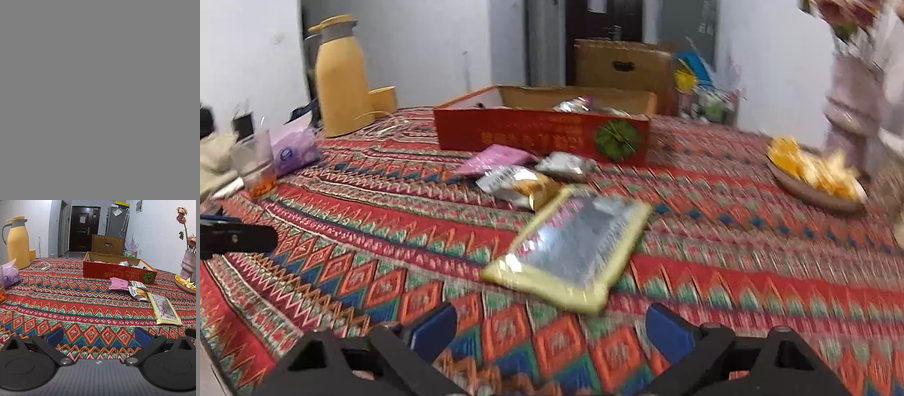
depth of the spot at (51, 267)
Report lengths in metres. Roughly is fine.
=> Roughly 0.54 metres
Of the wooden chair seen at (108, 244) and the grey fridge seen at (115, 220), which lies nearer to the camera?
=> The wooden chair
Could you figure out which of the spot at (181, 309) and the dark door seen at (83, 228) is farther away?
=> The dark door seen at (83, 228)
